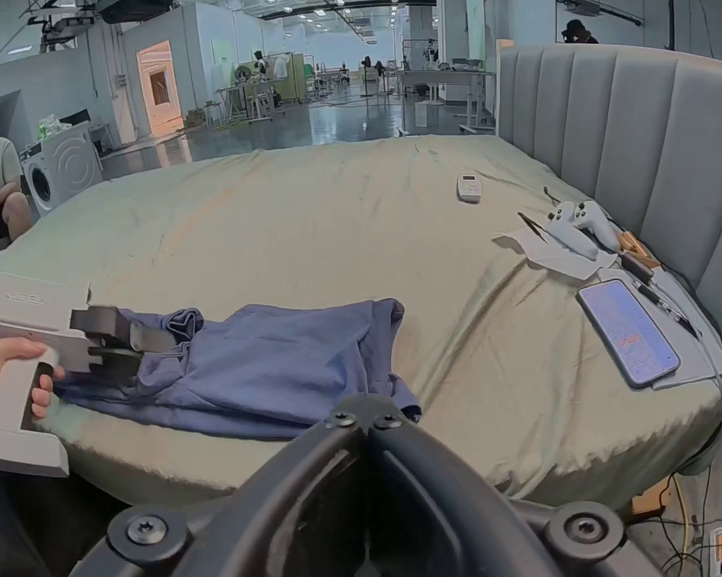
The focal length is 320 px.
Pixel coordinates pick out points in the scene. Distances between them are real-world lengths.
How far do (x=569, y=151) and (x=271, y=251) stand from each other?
0.72 metres

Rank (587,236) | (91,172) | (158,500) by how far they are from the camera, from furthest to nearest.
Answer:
(91,172), (587,236), (158,500)

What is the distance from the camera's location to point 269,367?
0.970 ft

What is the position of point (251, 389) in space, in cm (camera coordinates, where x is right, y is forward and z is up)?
(-10.3, 28.2, -9.6)

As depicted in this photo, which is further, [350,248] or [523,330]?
[350,248]

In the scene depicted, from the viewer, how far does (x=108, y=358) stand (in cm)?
27.0

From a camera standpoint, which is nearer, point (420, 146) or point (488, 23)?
point (420, 146)

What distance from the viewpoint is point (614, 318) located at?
1.045ft

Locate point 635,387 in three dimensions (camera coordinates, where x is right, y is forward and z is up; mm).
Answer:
(291, 249, -114)

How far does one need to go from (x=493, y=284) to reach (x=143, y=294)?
52.7cm

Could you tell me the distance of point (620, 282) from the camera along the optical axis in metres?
0.36

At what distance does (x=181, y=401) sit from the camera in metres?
0.27

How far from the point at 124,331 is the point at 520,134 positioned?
1.09m

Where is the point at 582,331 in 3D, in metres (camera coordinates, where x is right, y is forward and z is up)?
(0.264, 0.322, -0.057)

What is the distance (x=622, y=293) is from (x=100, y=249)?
99.4 cm

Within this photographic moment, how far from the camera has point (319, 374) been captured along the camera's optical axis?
28.3 cm

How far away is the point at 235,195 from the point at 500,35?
13.025ft

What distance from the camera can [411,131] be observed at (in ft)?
10.84

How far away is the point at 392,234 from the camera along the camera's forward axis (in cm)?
52.6

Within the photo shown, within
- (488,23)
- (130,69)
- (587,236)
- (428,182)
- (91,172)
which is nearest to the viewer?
(587,236)

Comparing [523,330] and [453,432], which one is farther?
[523,330]

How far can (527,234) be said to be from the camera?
488 mm

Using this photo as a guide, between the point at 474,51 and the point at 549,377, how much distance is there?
4371 millimetres
